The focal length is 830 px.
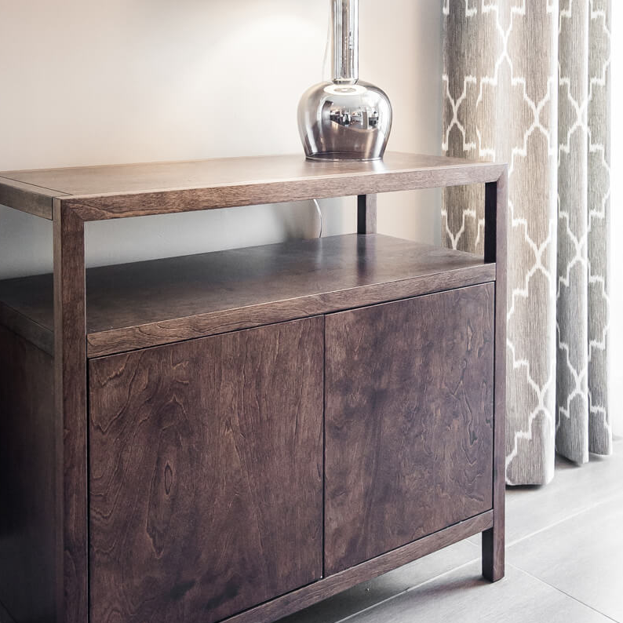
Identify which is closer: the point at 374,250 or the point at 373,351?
the point at 373,351

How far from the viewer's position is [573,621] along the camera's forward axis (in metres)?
1.60

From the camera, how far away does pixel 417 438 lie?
1.55m

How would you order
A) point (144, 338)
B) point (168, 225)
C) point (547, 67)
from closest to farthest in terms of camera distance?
point (144, 338) < point (168, 225) < point (547, 67)

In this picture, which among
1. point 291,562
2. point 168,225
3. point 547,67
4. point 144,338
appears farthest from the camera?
point 547,67

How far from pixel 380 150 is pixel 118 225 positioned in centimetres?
54

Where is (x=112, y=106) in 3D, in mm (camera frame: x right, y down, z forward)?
(-379, -391, 1556)

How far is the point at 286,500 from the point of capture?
1.38 metres

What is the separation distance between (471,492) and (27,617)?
86 centimetres

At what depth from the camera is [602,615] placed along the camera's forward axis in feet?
5.33

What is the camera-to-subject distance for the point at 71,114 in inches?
59.5

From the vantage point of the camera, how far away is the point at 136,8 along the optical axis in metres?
1.55

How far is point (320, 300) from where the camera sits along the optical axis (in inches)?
53.1

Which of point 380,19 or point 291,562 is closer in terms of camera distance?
point 291,562

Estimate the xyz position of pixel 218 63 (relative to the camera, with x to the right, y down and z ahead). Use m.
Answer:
(-0.19, -0.51, 1.68)

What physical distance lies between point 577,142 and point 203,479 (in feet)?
4.59

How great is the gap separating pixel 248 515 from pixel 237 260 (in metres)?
0.51

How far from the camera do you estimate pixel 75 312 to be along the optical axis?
1089 millimetres

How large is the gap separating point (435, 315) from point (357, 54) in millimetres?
539

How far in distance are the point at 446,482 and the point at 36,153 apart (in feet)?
3.26

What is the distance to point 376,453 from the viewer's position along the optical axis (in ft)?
4.89

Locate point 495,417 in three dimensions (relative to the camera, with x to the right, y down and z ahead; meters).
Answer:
(0.37, 0.22, 1.69)

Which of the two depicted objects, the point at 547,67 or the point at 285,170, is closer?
the point at 285,170
